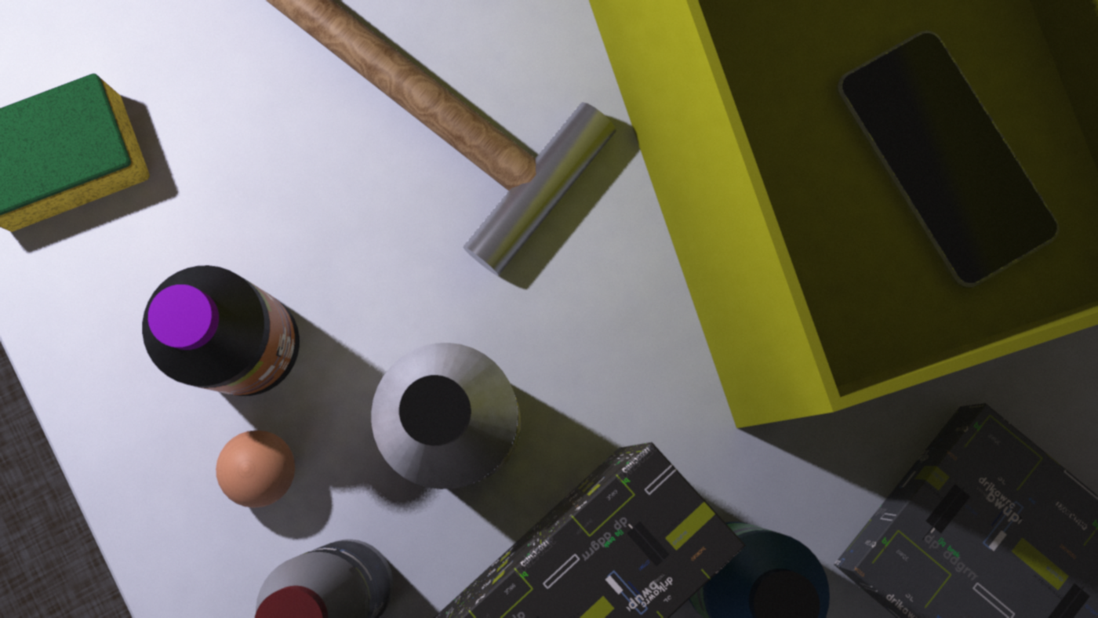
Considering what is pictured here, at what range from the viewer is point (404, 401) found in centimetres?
48.8

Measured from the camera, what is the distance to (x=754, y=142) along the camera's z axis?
68.8 cm

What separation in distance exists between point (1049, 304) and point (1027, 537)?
0.142m

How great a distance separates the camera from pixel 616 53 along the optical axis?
66.5 cm

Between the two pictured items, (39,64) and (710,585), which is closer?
(710,585)

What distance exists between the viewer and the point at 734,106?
1.530 feet

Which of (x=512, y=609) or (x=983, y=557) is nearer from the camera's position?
(x=512, y=609)

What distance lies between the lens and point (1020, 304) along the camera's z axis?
0.677 meters

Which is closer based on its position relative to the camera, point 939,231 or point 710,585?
point 710,585

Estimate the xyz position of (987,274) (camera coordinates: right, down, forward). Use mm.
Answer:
(255, -20, 671)

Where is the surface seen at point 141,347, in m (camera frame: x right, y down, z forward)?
(-0.237, 0.023, 0.671)

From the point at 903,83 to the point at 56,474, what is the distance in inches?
48.37

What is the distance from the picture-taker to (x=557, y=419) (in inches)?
26.30

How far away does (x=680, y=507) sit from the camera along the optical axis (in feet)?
1.548

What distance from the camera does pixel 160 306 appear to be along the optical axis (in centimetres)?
54.7

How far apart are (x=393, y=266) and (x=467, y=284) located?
0.045m

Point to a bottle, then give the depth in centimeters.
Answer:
(445, 416), 48.7 centimeters

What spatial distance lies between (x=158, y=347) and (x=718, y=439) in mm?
312

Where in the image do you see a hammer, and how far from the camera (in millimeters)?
(465, 130), 664 millimeters
